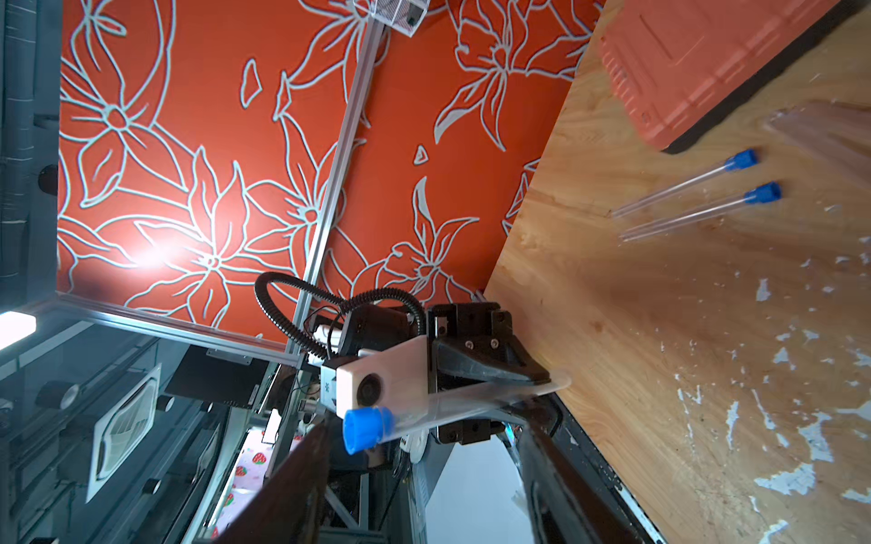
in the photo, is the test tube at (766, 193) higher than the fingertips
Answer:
Yes.
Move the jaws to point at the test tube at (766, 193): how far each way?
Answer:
Right by 12.1 in / up by 0.7 in.
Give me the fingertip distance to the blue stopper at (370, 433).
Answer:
1.7 in.
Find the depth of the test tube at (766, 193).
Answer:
10.9 in.
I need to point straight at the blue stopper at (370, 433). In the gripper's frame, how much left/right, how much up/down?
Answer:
Left by 1.0 in / down by 1.1 in.
